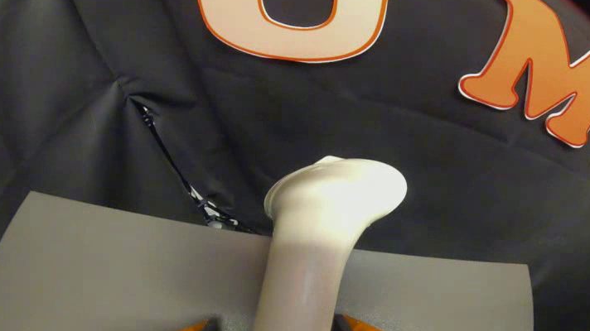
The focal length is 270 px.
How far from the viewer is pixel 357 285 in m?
0.141

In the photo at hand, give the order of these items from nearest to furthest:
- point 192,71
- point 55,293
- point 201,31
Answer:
point 55,293, point 201,31, point 192,71

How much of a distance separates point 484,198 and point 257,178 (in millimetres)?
616

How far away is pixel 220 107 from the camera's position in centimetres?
58.6

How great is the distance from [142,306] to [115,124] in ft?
1.909

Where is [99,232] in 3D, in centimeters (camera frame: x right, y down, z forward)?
(-14.6, 4.9, 15.8)

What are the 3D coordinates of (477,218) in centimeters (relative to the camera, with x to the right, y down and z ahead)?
(50.2, 13.3, 60.8)

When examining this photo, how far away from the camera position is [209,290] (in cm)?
13.2

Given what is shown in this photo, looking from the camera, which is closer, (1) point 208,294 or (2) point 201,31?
(1) point 208,294

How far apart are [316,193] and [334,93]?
1.276 ft

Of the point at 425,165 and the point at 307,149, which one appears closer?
the point at 425,165

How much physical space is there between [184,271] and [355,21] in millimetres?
440

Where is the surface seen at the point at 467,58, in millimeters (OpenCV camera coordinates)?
(277, -217, 340)

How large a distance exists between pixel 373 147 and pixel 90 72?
628mm

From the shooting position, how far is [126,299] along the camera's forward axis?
4.70 inches

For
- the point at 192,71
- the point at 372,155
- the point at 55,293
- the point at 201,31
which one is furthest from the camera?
the point at 372,155

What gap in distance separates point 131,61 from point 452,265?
637mm

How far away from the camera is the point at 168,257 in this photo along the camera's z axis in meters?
0.147

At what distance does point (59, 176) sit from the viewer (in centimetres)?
41.3

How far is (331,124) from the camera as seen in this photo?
0.547m

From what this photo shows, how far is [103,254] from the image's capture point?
0.143 m

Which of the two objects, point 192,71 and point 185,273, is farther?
point 192,71

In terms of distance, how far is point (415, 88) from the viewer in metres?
0.425
